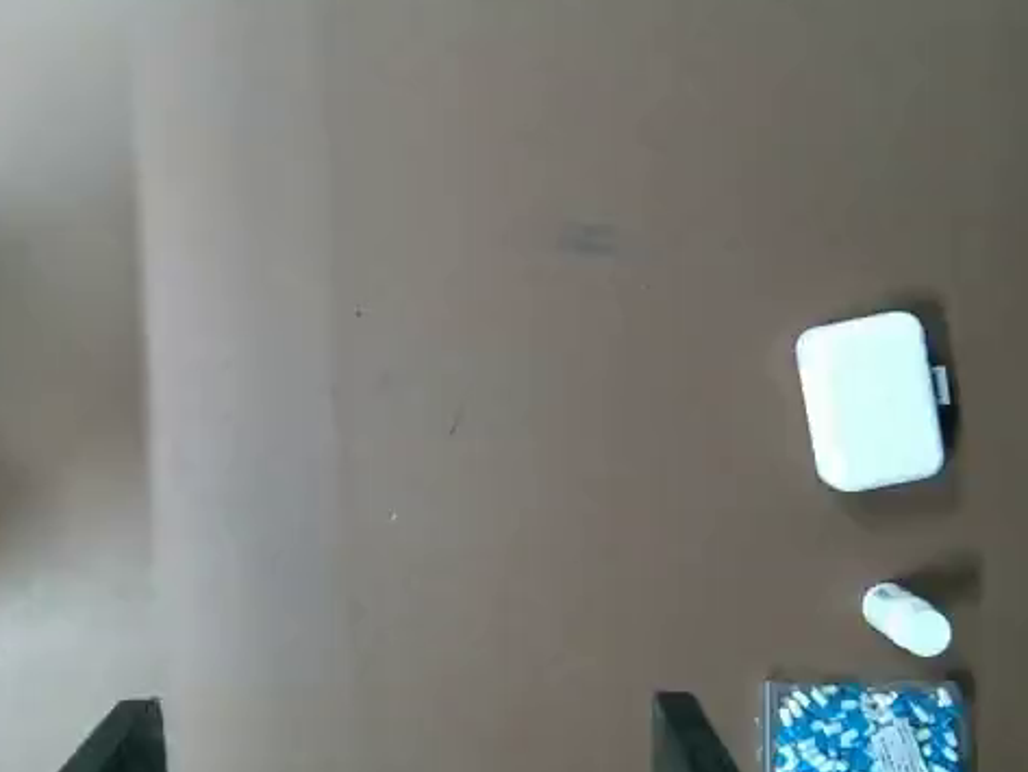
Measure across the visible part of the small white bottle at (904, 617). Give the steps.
Physical span ~ 6.3 cm
Opposite edges: (866, 592), (947, 646)
Span in the image = sqrt((947 - 866)**2 + (646 - 592)**2) = 97 px
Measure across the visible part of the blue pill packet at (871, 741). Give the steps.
Physical span ~ 13.5 cm
Opposite edges: (766, 741), (966, 741)
Span in the image = 966 - 766 = 200 px
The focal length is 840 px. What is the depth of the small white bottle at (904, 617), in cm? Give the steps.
Distance from the camera = focal length * physical span / span in the image = 840 * 6.3 / 97 = 54.6 cm
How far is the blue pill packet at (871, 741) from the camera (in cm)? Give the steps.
Distance from the camera = focal length * physical span / span in the image = 840 * 13.5 / 200 = 56.7 cm
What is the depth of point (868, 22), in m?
0.547
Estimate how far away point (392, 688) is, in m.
0.587
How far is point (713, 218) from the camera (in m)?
0.559
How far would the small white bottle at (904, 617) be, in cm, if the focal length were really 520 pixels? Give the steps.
Distance from the camera = focal length * physical span / span in the image = 520 * 6.3 / 97 = 33.8 cm
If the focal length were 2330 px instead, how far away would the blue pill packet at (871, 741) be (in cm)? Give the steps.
Distance from the camera = focal length * physical span / span in the image = 2330 * 13.5 / 200 = 157.3 cm
